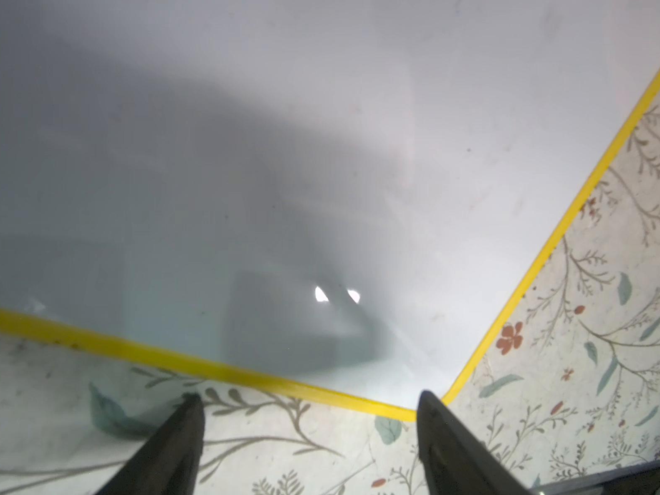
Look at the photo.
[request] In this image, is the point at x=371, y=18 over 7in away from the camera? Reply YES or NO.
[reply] NO
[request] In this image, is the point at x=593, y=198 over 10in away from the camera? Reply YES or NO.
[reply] NO
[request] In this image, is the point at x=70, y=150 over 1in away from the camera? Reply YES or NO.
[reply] YES
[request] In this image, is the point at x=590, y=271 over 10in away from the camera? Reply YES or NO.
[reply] NO
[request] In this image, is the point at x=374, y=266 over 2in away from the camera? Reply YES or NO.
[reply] YES
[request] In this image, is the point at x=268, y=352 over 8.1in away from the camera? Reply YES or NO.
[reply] NO
